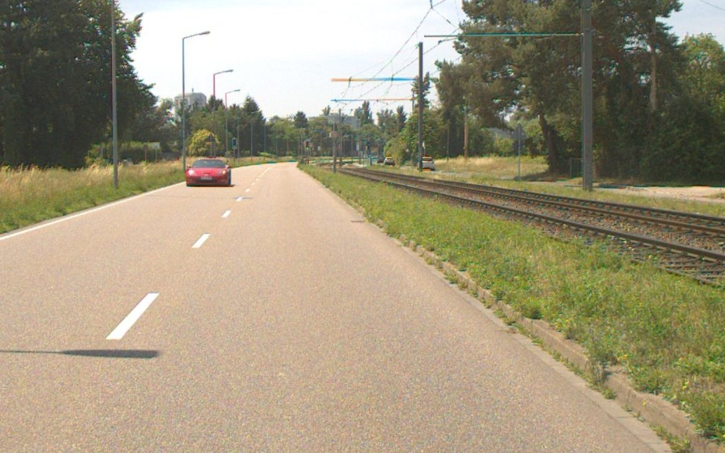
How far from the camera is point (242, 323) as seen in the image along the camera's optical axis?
10456 mm

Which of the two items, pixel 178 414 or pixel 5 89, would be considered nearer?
pixel 178 414

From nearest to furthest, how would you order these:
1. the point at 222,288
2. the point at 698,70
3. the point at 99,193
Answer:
the point at 222,288 < the point at 99,193 < the point at 698,70

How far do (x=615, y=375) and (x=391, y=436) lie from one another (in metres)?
2.02

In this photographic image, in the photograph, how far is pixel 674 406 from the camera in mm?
6712

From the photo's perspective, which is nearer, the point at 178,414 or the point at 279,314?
the point at 178,414

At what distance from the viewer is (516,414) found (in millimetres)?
6937

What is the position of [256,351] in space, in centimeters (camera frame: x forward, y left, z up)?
(897, 84, -93)

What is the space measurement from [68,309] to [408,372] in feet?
14.2

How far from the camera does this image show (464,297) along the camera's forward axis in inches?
492

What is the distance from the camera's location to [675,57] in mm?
59189

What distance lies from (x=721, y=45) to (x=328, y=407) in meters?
63.0

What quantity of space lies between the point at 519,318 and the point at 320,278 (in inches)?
164

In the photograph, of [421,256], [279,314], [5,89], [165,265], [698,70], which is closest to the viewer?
[279,314]

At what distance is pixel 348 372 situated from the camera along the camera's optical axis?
814 cm

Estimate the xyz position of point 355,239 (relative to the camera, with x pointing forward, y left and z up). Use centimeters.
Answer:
(2056, 14, -22)

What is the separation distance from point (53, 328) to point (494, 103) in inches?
2717

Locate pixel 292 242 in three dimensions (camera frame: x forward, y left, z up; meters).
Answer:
(19.89, 1.23, -0.27)

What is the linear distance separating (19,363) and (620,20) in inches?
2325

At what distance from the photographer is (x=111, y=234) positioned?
21563 millimetres

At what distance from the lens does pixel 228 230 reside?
23.0m

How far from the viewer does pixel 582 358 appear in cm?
843

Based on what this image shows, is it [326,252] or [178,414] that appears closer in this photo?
[178,414]
